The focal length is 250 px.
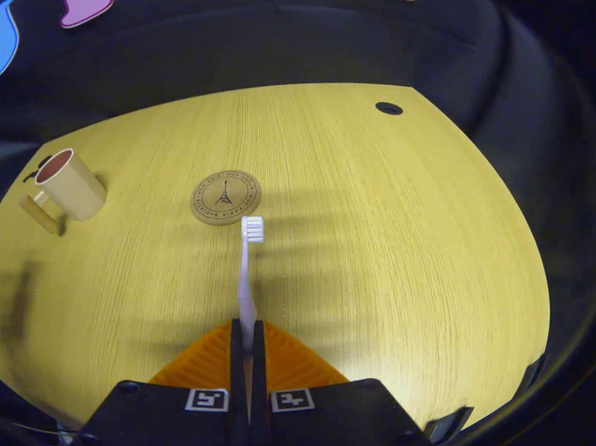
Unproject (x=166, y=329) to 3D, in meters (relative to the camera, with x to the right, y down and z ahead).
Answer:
(-0.123, 0.123, 0.200)

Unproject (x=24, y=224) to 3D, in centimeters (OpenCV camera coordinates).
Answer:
(-52.8, 0.8, 26.1)

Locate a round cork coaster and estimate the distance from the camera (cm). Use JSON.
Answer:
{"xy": [226, 197], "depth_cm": 29.5}

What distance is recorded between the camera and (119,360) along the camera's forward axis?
0.17 metres

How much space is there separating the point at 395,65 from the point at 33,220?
877 millimetres

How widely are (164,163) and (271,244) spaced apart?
0.24 m

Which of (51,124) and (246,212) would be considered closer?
(246,212)

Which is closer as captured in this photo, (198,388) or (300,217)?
(198,388)

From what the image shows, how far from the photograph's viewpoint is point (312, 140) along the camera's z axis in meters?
0.37

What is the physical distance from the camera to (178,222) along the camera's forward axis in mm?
275

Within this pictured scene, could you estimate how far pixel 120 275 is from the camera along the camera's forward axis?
0.23 m

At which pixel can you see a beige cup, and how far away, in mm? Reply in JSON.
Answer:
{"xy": [71, 182], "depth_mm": 223}

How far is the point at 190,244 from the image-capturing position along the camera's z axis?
258 mm

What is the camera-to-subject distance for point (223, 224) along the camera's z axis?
0.897ft

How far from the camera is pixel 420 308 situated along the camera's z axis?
0.22 meters

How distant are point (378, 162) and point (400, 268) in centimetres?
17.6

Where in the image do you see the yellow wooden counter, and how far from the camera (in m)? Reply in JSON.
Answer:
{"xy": [375, 239], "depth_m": 0.266}

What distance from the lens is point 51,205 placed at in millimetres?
288

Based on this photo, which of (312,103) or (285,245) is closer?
(285,245)

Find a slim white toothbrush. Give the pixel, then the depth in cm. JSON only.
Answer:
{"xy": [246, 304], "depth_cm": 14.5}

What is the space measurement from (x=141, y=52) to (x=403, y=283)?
0.61 meters
